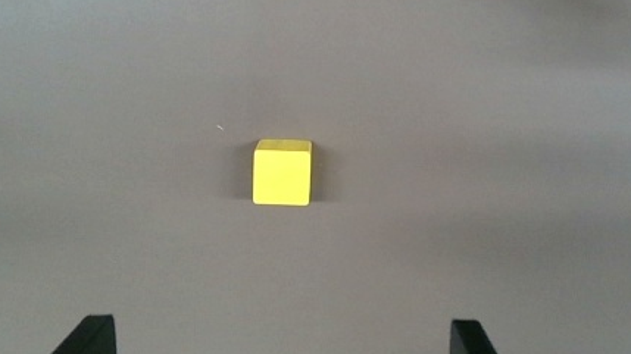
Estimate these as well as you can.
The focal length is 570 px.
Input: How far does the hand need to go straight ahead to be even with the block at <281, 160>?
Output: approx. 33.3 cm
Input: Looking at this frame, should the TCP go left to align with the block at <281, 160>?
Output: yes
